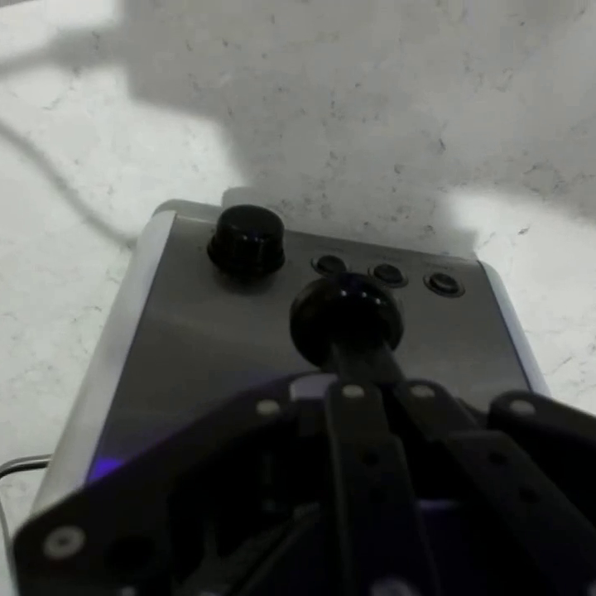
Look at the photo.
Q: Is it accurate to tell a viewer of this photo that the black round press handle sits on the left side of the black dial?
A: no
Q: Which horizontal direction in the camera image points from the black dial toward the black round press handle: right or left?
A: right
